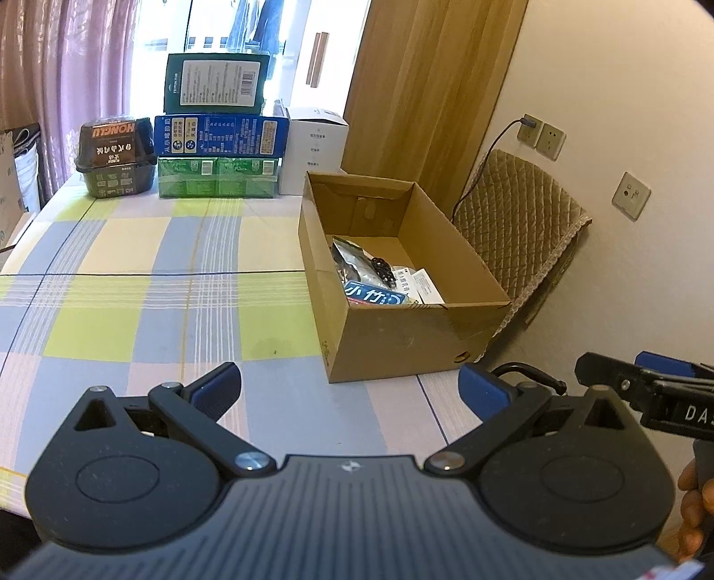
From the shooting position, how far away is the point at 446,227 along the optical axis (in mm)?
515

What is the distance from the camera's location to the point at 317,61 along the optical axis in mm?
980

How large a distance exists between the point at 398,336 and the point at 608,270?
0.65 metres

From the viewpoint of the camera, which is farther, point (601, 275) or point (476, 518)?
point (601, 275)

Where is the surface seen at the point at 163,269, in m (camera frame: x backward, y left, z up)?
(-0.479, 0.301, 0.026)

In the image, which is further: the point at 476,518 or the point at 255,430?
the point at 255,430

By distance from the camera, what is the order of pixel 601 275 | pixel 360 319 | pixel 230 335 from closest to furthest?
pixel 360 319, pixel 230 335, pixel 601 275

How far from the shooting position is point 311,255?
0.48 meters

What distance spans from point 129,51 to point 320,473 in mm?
1765

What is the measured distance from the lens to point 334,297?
14.15 inches

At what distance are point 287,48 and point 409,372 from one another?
1.72m

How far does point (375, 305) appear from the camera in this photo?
0.32 m

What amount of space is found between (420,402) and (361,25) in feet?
2.85

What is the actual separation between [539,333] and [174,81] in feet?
3.59

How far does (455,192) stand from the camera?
1124mm

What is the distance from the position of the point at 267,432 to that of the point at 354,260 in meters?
0.25

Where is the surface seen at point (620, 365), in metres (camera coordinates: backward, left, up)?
(-0.150, -0.165, -0.049)

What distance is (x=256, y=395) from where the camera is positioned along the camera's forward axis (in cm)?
36.0

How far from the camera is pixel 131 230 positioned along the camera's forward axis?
531 mm

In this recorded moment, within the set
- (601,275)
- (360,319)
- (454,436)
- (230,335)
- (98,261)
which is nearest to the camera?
(360,319)

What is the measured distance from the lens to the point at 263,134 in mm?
613

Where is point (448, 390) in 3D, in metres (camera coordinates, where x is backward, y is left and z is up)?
(-0.420, -0.132, -0.141)
